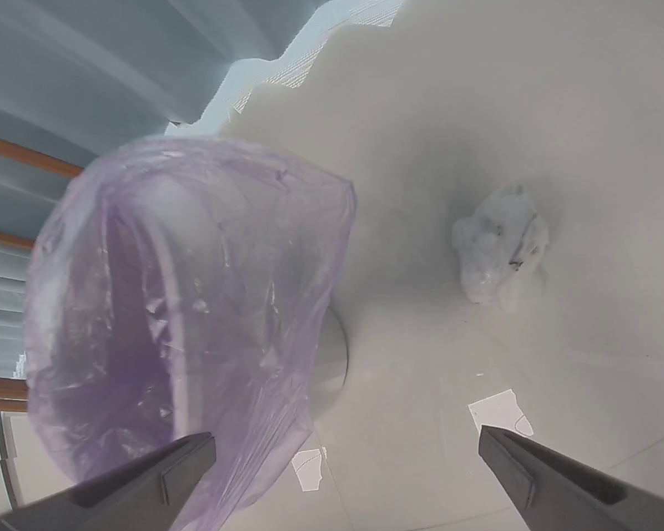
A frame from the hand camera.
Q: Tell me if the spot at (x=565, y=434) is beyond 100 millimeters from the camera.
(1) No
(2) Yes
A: 2
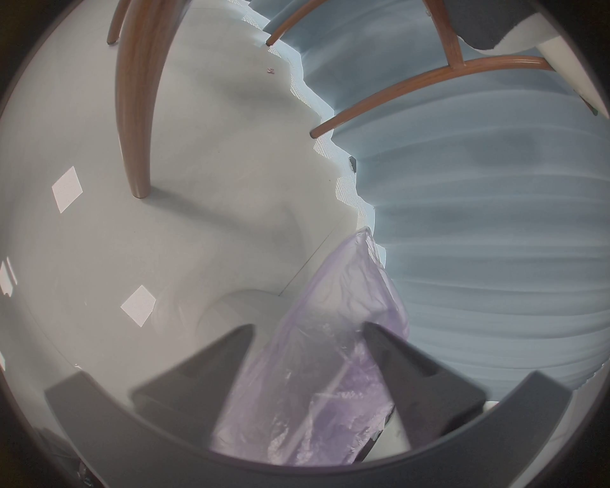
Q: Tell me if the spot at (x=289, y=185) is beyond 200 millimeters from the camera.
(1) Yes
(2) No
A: 1
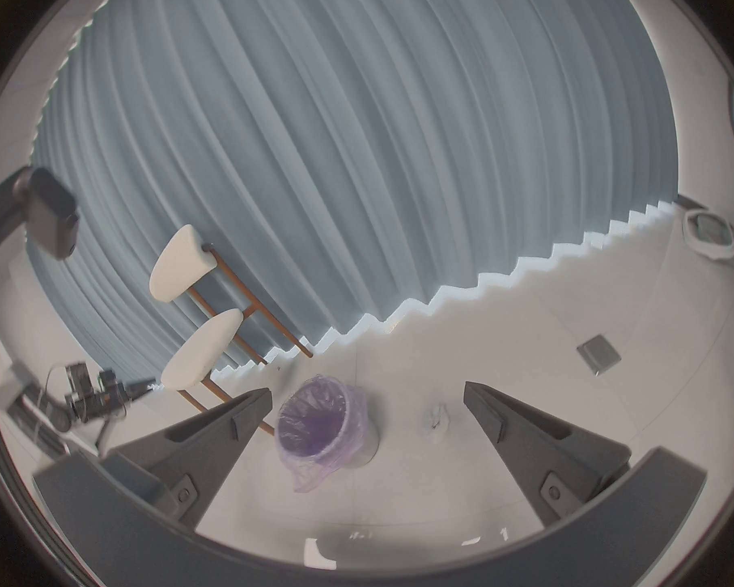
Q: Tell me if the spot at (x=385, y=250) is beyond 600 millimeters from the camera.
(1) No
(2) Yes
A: 2
